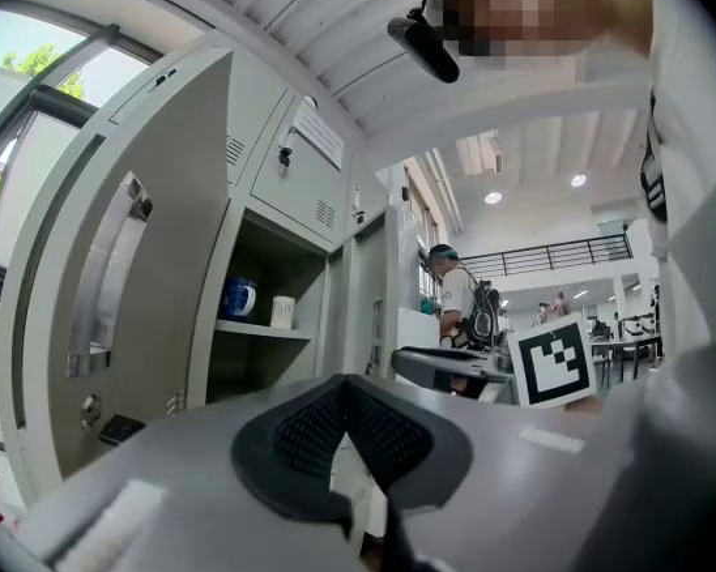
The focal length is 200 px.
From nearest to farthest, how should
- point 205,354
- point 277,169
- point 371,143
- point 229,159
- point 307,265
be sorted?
point 205,354, point 229,159, point 277,169, point 307,265, point 371,143

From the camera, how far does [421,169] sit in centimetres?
373.6

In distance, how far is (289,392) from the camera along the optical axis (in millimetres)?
80

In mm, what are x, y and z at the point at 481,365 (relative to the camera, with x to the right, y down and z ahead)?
(120, 77, 168)

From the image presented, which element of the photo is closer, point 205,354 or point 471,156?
point 205,354

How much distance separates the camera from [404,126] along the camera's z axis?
1.36 meters

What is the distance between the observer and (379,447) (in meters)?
0.07

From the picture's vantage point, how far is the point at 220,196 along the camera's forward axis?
23.5 cm

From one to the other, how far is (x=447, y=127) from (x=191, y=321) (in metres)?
1.84

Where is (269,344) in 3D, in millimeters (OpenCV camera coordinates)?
(-283, 190, 590)

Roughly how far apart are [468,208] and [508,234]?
1431mm

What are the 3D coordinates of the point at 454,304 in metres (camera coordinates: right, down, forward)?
(0.655, 0.131, 1.274)

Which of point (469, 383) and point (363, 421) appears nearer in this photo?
point (363, 421)

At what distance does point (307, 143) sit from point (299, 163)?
0.312 feet

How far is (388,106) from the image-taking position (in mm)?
1272

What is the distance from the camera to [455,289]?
1.30 meters

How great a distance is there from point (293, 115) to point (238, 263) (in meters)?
0.47

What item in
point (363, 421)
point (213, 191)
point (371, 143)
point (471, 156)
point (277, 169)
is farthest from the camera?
point (471, 156)

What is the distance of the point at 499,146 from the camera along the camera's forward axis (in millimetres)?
3241

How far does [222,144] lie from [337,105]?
1.69 m

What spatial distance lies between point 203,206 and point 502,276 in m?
6.59

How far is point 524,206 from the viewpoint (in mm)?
4524

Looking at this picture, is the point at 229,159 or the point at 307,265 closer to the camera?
the point at 229,159
